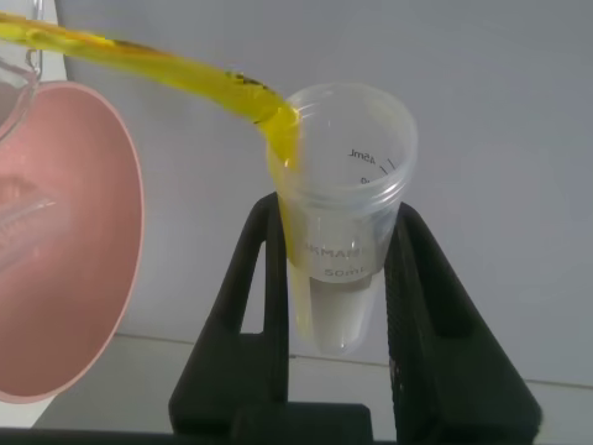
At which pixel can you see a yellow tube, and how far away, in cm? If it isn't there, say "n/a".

(x=339, y=223), 10.3 cm

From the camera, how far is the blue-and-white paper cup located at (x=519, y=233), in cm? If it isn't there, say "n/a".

n/a

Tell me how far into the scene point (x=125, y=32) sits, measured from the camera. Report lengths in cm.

27.5 cm from the camera.

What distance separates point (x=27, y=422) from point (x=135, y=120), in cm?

Roughly 23.8 cm.

